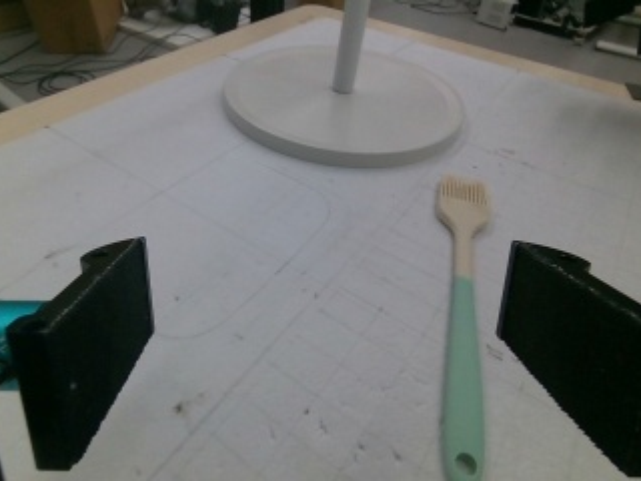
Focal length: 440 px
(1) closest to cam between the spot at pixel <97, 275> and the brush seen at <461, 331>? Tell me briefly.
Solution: That would be the spot at pixel <97, 275>.
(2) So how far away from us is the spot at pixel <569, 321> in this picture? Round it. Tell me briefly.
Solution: It's roughly 8 centimetres from the lens.
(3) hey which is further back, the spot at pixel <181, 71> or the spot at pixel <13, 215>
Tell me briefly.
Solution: The spot at pixel <181, 71> is the farther one.
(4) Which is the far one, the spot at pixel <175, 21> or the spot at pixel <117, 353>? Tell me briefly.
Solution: The farther one is the spot at pixel <175, 21>.
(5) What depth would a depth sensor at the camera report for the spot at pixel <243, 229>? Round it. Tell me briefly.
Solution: Its depth is about 26 centimetres.
